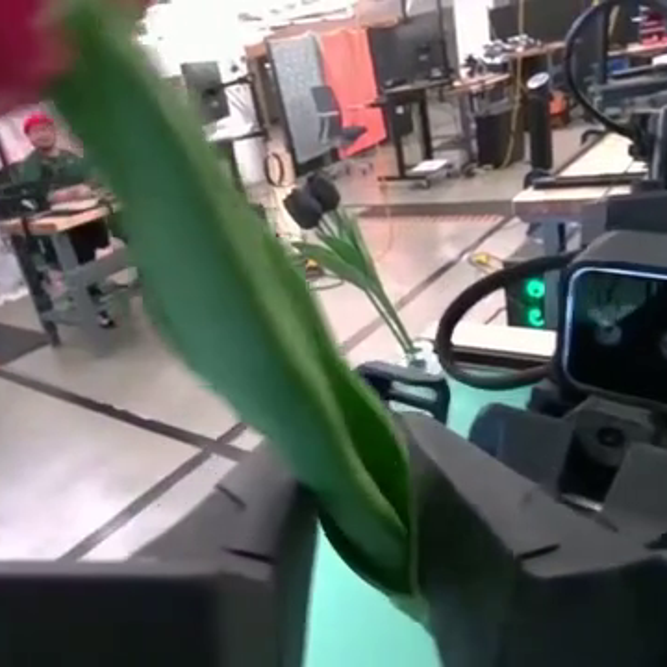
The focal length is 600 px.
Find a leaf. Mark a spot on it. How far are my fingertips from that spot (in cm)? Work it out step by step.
Where the fingertips would meet: at (365, 444), depth ≈ 11.0 cm
Leaf: at (245, 332), depth ≈ 7.0 cm
Ahead = object depth - fingertip depth = 7.0 - 11.0 = -4.0 cm
Right of the fingertips ≈ -1.8 cm
Down from the fingertips ≈ -2.0 cm
Total distance = √(ahead² + right² + down²) = √((-4.0)² + (-1.8)² + (-2.0)²) = 4.8 cm
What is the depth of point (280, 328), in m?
0.072
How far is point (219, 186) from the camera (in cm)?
6.4
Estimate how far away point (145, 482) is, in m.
2.301
